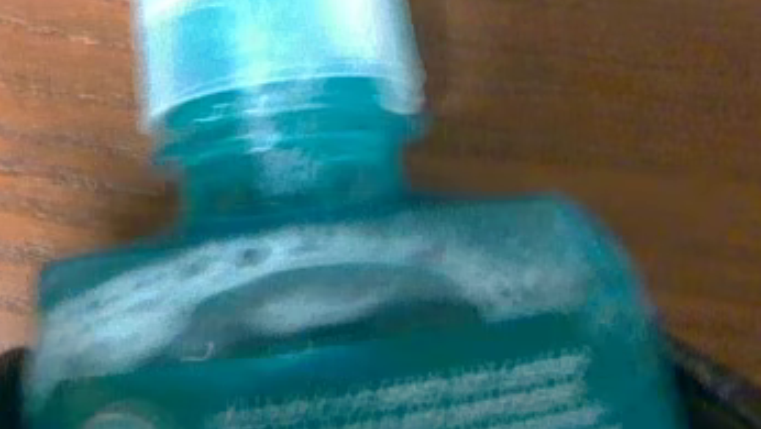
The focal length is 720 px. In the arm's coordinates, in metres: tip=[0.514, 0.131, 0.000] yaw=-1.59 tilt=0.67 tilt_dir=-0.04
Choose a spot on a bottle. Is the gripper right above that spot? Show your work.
Bottle: pixel (357, 359)
Where the gripper would land: (297, 397)
Gap right in the image: about 0.005 m
Gap up in the image: about 0.006 m
Image right, in the arm's axes = (cos(yaw), sin(yaw)) = (cos(-1.59), sin(-1.59)) = (-0.019, -1.000)
Image up, in the arm's axes = (-sin(yaw), cos(yaw)) = (1.000, -0.019)
Move = gap right * image right + gap up * image up = 0.005 * (-0.019, -1.000) + 0.006 * (1.000, -0.019) = (0.006, -0.005) m
Target = tip + move = (0.514, 0.131) + (0.006, -0.005) = (0.520, 0.126) m
Distance to move = sqrt(0.006^2 + (-0.005)^2) = 0.008 m
Lined up (within 0.02 m)? 0.008 < 0.02, so yes
